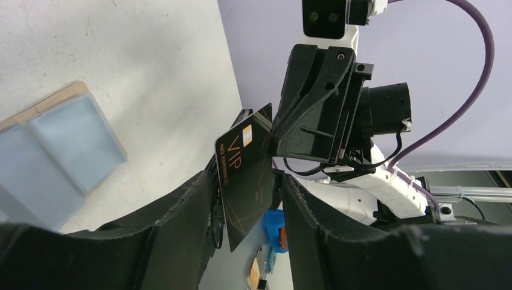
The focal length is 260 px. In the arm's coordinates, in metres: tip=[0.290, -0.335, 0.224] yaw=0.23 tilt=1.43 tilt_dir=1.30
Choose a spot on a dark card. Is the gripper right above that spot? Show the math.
Dark card: at (242, 146)
Spot straight below the gripper: (235, 178)
Offset right in the image ~ -0.002 m
Offset up in the image ~ 0.018 m
Image right, in the arm's axes = (cos(yaw), sin(yaw)) = (cos(0.23), sin(0.23)) = (0.974, 0.228)
Image up, in the arm's axes = (-sin(yaw), cos(yaw)) = (-0.228, 0.974)
Move = offset right * image right + offset up * image up = -0.002 * (0.974, 0.228) + 0.018 * (-0.228, 0.974) = (-0.006, 0.017) m
Goal = tip + move = (0.290, -0.335) + (-0.006, 0.017) = (0.284, -0.318) m
Length of the move = sqrt((-0.006)**2 + 0.017**2) = 0.018 m
Lined up (within 0.02 m)? 0.018 < 0.02, so yes
